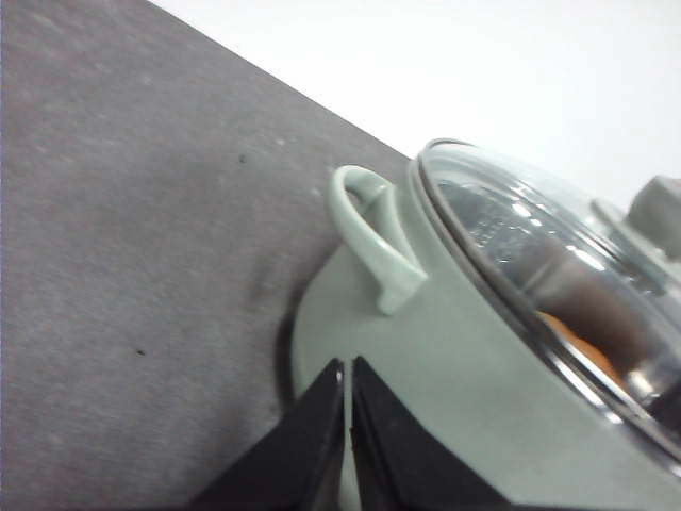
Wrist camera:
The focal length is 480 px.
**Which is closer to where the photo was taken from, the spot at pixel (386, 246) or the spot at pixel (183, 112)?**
the spot at pixel (386, 246)

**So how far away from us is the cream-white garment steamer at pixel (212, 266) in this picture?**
not in frame

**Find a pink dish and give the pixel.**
no pink dish visible

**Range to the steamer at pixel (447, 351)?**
18.0 cm

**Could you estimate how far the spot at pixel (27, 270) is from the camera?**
24.4 cm

